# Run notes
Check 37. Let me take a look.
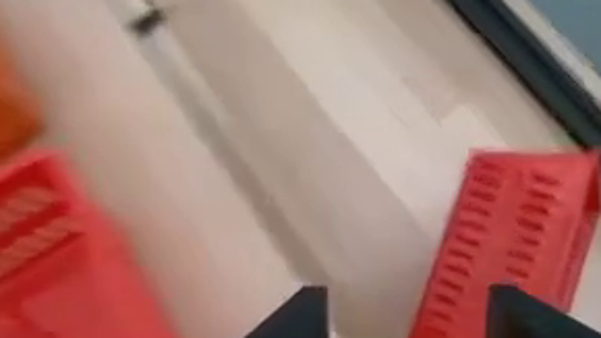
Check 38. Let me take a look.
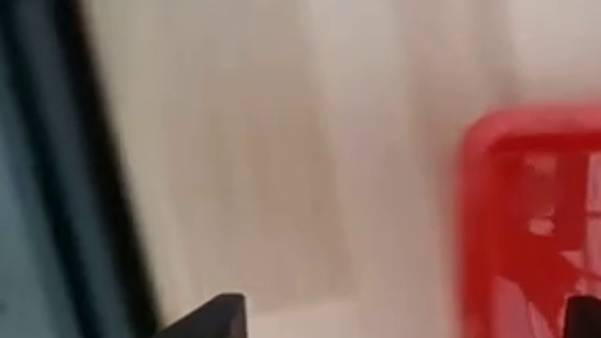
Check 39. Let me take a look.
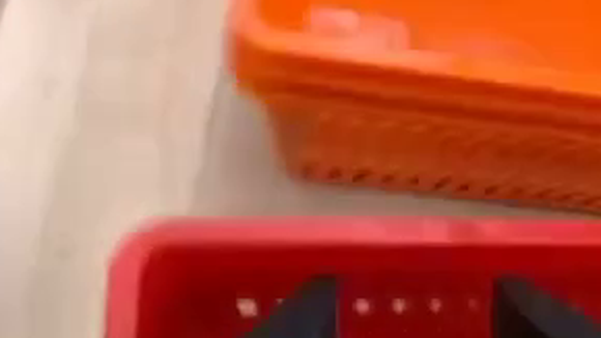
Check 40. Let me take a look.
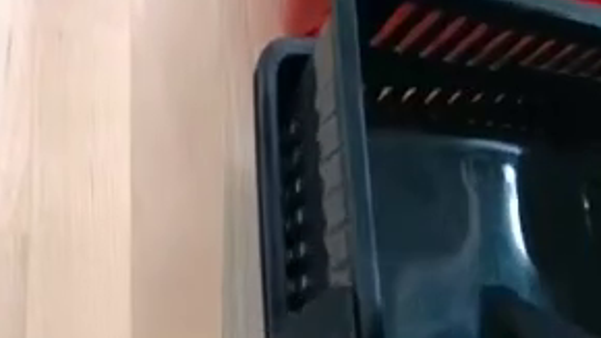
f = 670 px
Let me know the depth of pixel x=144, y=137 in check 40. Around 0.350 meters.
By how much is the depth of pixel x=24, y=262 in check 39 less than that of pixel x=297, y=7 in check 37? 0.121 meters.
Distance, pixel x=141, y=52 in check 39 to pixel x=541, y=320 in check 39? Around 0.328 meters.
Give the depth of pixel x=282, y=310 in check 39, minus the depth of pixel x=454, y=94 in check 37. -0.308 meters.
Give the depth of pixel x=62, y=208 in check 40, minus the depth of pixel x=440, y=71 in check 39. 0.206 meters.
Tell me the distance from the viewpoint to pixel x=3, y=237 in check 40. Around 0.322 meters.
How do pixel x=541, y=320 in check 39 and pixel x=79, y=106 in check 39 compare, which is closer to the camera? Pixel x=541, y=320 in check 39.
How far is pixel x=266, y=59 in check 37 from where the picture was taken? Around 0.433 meters.
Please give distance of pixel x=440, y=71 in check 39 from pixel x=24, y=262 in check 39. Around 0.253 meters.
